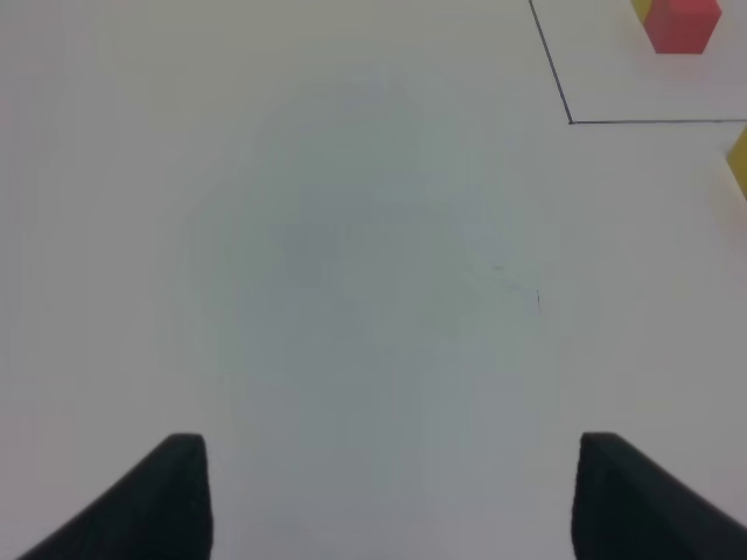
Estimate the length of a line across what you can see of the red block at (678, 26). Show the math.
Actual span ≈ 5.3 cm
Edge pixels: (644, 26), (714, 26)
Span in pixels = 714 - 644 = 70 px
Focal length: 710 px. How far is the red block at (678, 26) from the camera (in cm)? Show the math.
Distance = focal length × actual span / span in pixels = 710 × 5.3 / 70 = 53.8 cm
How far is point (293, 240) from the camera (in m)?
0.439
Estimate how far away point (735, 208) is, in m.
0.467
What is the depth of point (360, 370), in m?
0.388
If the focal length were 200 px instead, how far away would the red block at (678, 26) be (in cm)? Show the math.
Distance = focal length × actual span / span in pixels = 200 × 5.3 / 70 = 15.1 cm
